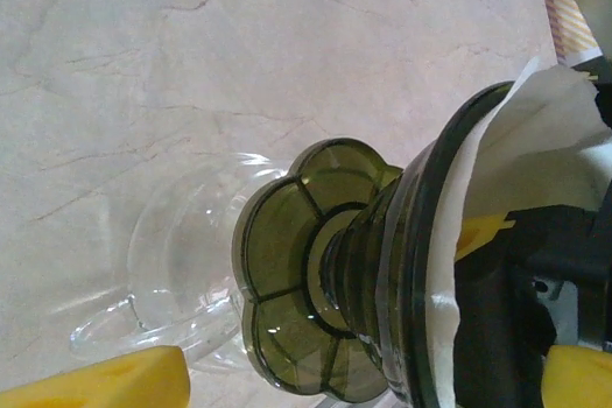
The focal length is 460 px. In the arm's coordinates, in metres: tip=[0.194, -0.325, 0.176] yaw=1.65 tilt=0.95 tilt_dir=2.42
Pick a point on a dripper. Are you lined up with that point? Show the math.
Dripper: at (333, 266)
Spot straight below the gripper: (112, 313)
Gap right in the picture ≈ 0.032 m
Gap up in the picture ≈ 0.022 m
Picture right, in the arm's axes = (cos(yaw), sin(yaw)) = (cos(1.65), sin(1.65)) = (-0.079, 0.997)
Picture up, in the arm's axes = (-sin(yaw), cos(yaw)) = (-0.997, -0.079)
Move = gap right × picture right + gap up × picture up = 0.032 × (-0.079, 0.997) + 0.022 × (-0.997, -0.079) = (-0.024, 0.030) m
Target = tip + move = (0.194, -0.325) + (-0.024, 0.030) = (0.170, -0.295) m
Length of the move = √((-0.024)² + 0.030²) = 0.038 m
Lined up (within 0.02 m)? 0.038 ≥ 0.02, so no
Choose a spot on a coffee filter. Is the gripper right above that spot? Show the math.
Coffee filter: at (543, 138)
Spot straight below the gripper: (112, 313)
Gap right in the picture ≈ 0.050 m
Gap up in the picture ≈ 0.055 m
Picture right, in the arm's axes = (cos(yaw), sin(yaw)) = (cos(1.65), sin(1.65)) = (-0.079, 0.997)
Picture up, in the arm's axes = (-sin(yaw), cos(yaw)) = (-0.997, -0.079)
Move = gap right × picture right + gap up × picture up = 0.050 × (-0.079, 0.997) + 0.055 × (-0.997, -0.079) = (-0.059, 0.046) m
Target = tip + move = (0.194, -0.325) + (-0.059, 0.046) = (0.135, -0.279) m
Length of the move = √((-0.059)² + 0.046²) = 0.075 m
Lined up (within 0.02 m)? 0.075 ≥ 0.02, so no
